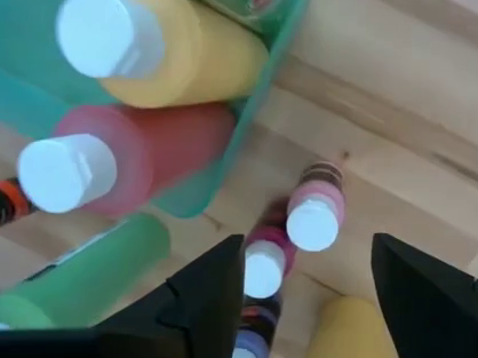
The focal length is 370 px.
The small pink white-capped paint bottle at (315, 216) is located 81 mm from the end effector's fingertips.
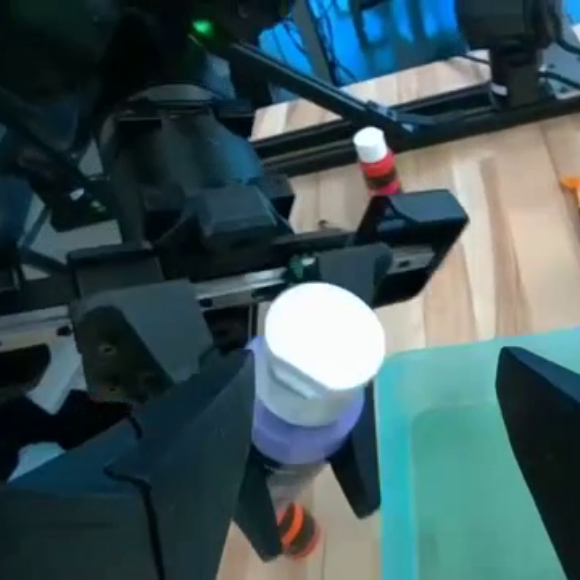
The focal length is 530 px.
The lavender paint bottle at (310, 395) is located 18 mm from the end effector's fingertips.
